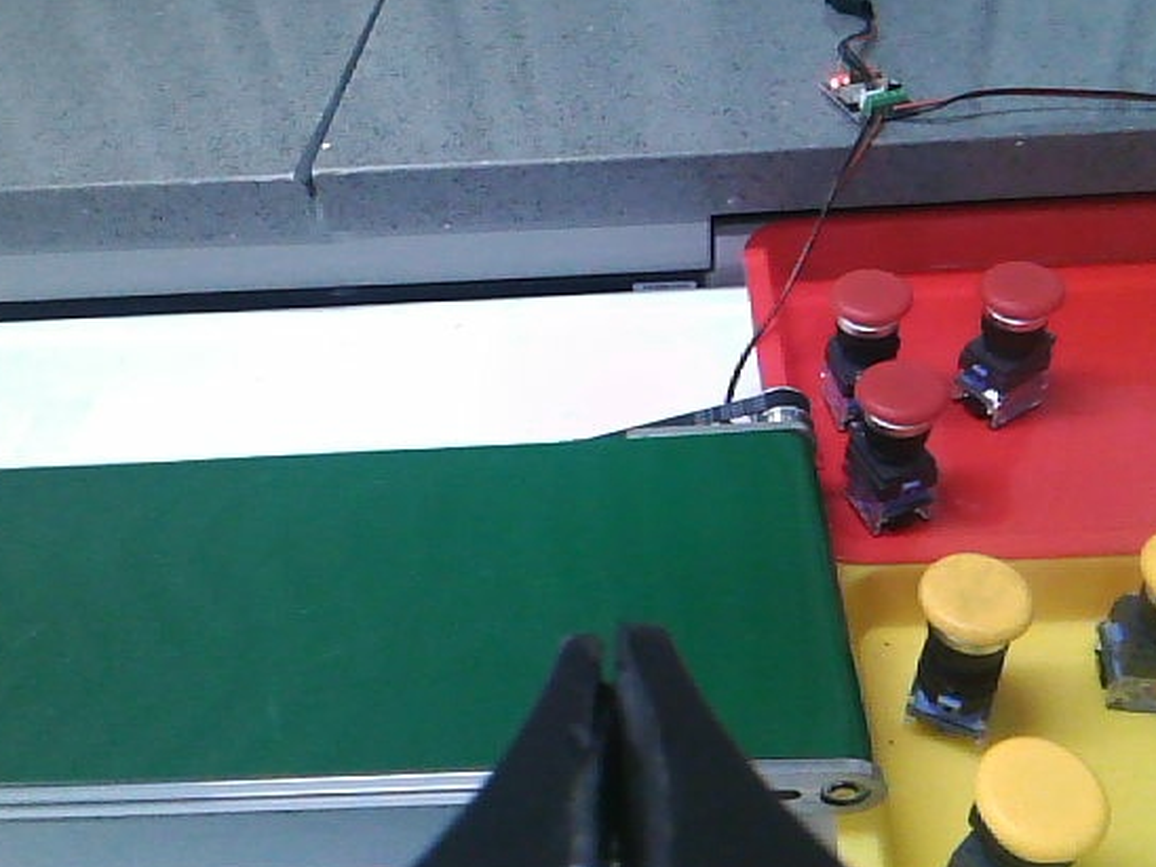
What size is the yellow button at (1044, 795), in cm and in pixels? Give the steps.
True span ≈ 3.5 cm
Opposite edges: (994, 836), (1083, 764)
Apparent span = sqrt((1083 - 994)^2 + (836 - 764)^2) = 114 px
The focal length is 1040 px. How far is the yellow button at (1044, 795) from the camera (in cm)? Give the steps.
Distance from the camera = focal length * true span / apparent span = 1040 * 3.5 / 114 = 31.9 cm
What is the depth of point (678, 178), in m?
0.565
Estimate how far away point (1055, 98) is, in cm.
56.5
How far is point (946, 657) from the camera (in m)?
0.375
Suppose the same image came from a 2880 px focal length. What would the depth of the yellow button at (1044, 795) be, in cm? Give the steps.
Distance from the camera = focal length * true span / apparent span = 2880 * 3.5 / 114 = 88.4 cm
